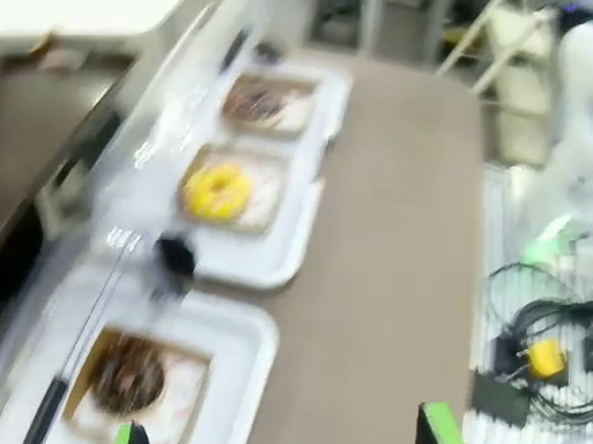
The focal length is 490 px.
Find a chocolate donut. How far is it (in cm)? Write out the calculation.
Location: (129, 370)
Endpoints: (112, 411), (147, 341)
Apparent size = sqrt((147 - 112)**2 + (411 - 341)**2) = 78 px
Physical size ~ 9.1 cm
Distance from the camera = focal length * physical size / apparent size = 490 * 9.1 / 78 = 57.2 cm
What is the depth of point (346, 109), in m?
0.802
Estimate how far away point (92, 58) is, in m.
0.615
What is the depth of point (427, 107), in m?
0.804
